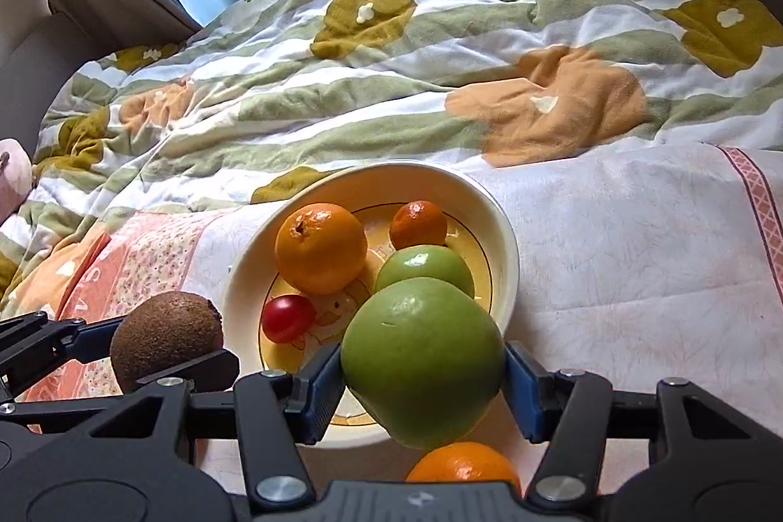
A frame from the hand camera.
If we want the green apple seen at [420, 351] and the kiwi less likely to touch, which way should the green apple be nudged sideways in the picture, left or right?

Right

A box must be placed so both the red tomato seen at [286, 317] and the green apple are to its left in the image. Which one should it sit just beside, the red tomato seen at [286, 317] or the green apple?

The green apple

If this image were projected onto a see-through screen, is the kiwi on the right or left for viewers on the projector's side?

Left

